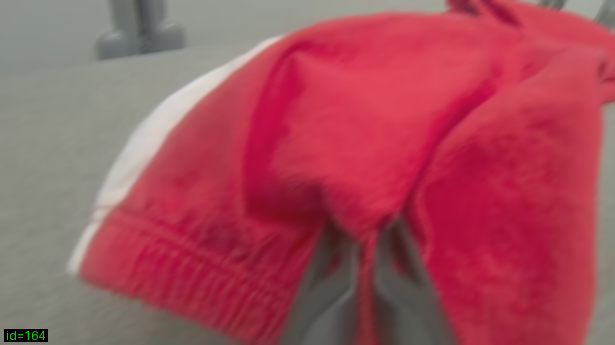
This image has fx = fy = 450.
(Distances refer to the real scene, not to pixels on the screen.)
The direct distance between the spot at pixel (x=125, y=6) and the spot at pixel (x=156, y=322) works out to 538 mm.
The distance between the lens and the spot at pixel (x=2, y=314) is 176 mm.
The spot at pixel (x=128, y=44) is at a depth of 644 mm.
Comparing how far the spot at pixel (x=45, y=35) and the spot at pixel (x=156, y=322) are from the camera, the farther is the spot at pixel (x=45, y=35).
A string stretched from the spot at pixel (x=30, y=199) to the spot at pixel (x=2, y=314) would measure 64 mm.
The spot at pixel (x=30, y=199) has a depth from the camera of 224 mm.
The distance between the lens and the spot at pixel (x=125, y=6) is 614 mm.
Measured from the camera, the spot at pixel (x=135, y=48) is 656 mm away.
